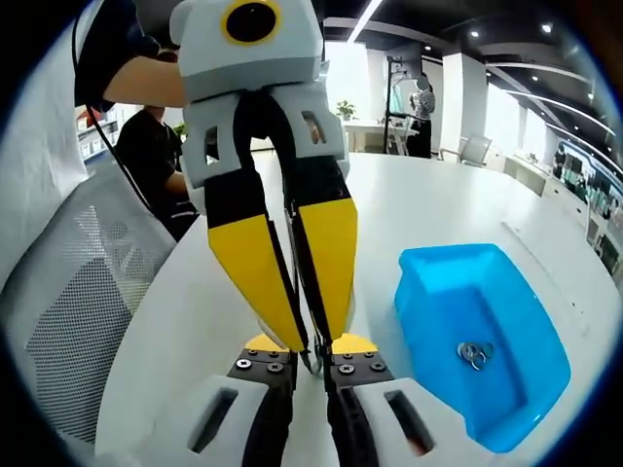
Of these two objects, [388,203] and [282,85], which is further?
[388,203]

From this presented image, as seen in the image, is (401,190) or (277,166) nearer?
(401,190)

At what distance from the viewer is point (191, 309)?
16.6 cm

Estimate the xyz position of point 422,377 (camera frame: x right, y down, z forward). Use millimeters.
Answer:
(75, 95, 101)

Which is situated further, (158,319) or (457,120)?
(457,120)

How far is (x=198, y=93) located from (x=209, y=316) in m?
0.17

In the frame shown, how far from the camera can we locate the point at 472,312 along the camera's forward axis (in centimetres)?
14.4

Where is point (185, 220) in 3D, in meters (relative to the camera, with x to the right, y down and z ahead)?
(-0.508, -0.072, 0.713)

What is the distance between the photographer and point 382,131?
72.56 inches

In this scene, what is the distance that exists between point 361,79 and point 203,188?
4528 millimetres

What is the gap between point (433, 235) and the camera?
250 millimetres

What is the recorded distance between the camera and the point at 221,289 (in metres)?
0.19

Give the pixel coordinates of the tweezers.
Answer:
(311, 357)

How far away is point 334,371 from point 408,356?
0.305 ft

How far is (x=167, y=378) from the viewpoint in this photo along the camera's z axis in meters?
0.10

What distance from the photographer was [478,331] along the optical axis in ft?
0.41

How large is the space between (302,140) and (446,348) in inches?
5.01

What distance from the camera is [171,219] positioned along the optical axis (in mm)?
680
